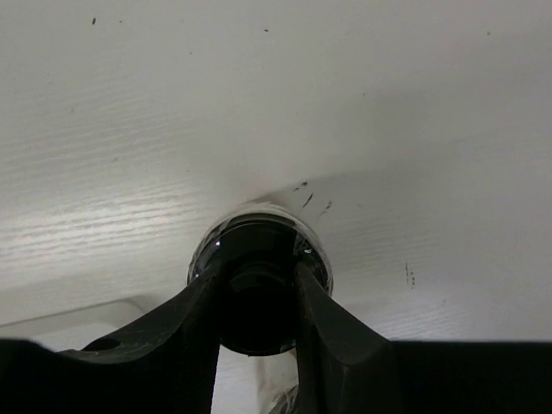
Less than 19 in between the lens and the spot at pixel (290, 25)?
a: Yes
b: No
a
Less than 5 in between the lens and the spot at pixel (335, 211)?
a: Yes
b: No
b
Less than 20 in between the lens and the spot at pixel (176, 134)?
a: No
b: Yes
b
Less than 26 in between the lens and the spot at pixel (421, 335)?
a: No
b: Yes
b
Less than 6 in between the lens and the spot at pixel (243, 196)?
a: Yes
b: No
b
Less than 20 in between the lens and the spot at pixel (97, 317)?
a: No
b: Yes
b
